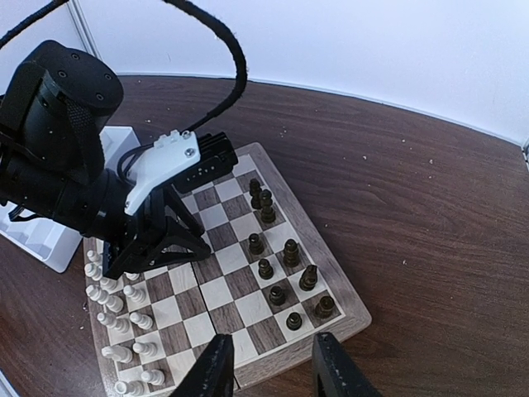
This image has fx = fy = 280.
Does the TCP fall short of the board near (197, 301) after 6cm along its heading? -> yes
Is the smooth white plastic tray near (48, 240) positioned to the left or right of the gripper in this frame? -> left
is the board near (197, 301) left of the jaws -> yes
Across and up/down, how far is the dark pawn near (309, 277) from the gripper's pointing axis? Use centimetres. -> 3.5cm right; 7.9cm down
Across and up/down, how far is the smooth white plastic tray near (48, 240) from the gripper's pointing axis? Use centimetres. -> 36.1cm left; 12.1cm down
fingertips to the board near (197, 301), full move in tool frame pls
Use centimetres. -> 7.6cm left; 12.1cm down; 14.1cm forward
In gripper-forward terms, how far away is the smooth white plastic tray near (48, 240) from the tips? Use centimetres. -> approximately 23.3cm
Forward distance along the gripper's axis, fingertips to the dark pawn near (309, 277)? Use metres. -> approximately 0.133m
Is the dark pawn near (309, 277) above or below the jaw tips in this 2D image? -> above
